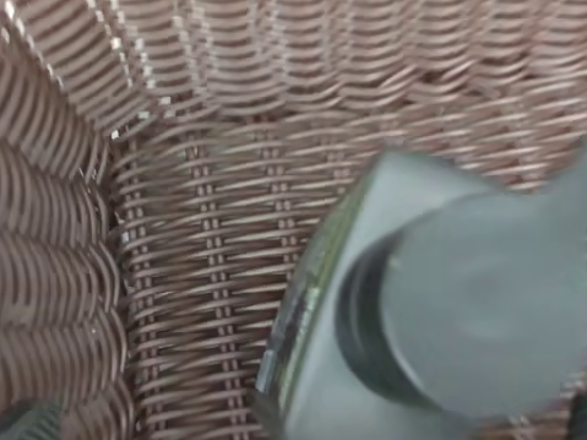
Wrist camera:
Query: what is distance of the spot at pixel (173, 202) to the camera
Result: 26.9 centimeters.
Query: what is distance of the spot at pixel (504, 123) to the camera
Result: 26.8 centimeters.
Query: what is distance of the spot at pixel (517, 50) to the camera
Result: 25.8 centimeters.
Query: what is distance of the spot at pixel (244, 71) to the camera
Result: 25.7 centimeters.
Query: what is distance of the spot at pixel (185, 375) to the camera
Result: 26.1 centimeters.
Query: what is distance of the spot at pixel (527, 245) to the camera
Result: 11.3 centimeters.
